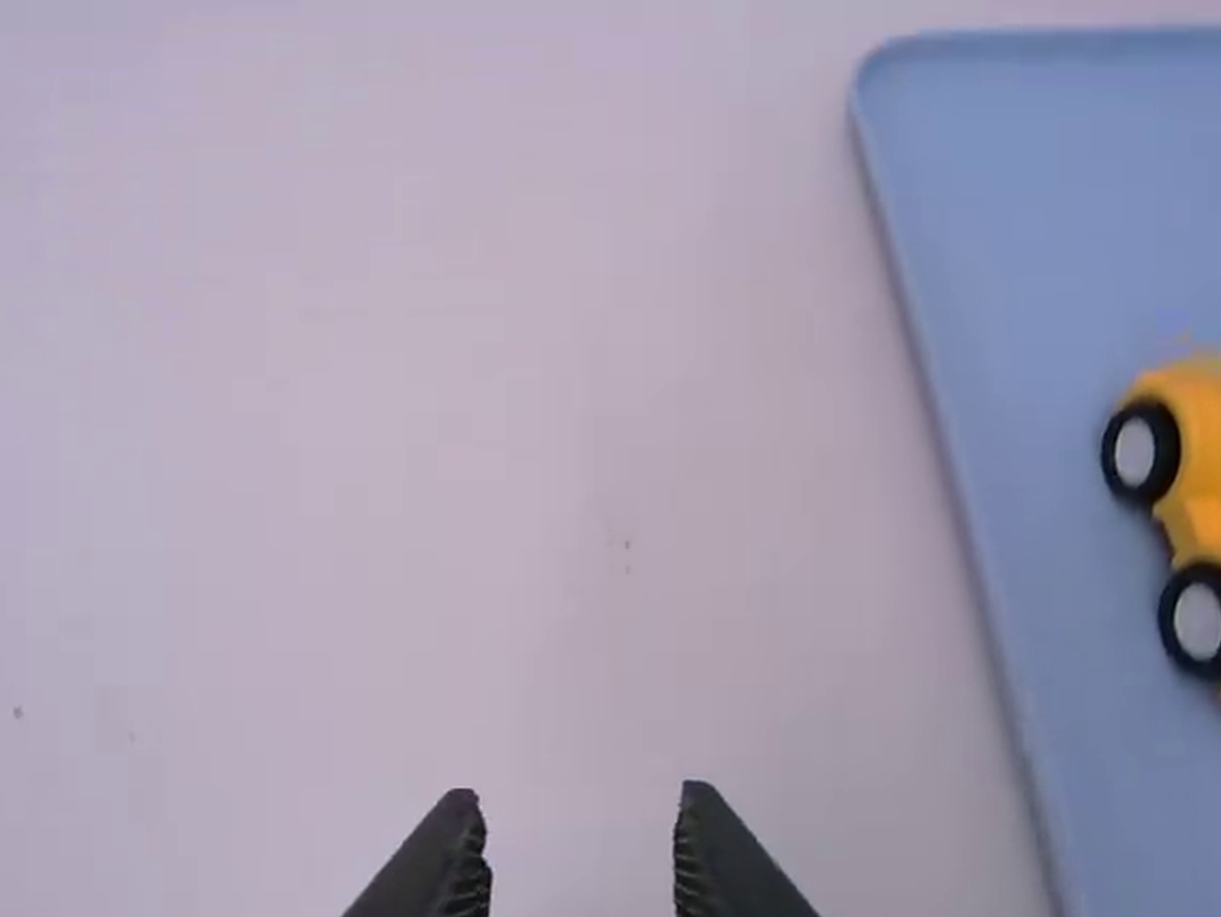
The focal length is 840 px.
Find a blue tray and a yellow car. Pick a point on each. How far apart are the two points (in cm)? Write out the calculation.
Blue tray: pixel (1067, 176), depth ~ 30.1 cm
Yellow car: pixel (1181, 440), depth ~ 21.3 cm
Gap in the image plane ~ 10.7 cm
Depth gap = 30.1 - 21.3 = 8.8 cm
Straight-line distance = sqrt(gap in the image plane**2 + depth gap**2) = sqrt(10.7**2 + 8.8**2) = 13.9 cm
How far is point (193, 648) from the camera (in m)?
0.224
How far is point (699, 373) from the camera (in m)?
0.266
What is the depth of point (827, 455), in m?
0.250
